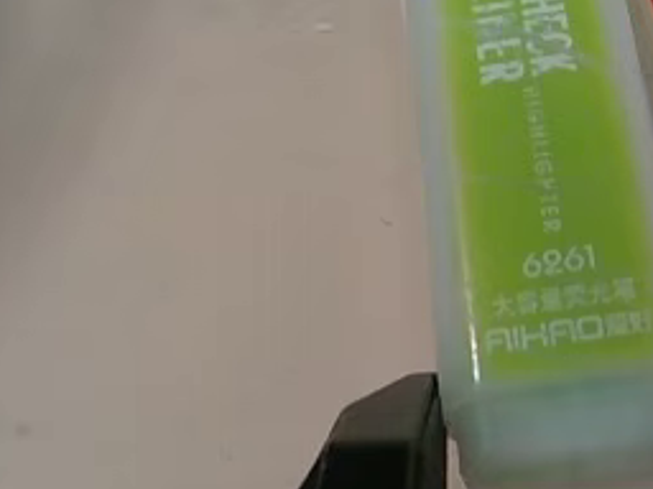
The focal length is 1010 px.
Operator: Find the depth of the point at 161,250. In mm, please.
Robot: roughly 142 mm
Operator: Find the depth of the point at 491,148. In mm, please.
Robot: roughly 96 mm
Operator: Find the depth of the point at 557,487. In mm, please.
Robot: roughly 88 mm
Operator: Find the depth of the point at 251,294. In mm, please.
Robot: roughly 134 mm
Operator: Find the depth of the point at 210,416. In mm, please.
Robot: roughly 126 mm
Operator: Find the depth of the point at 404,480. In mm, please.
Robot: roughly 73 mm
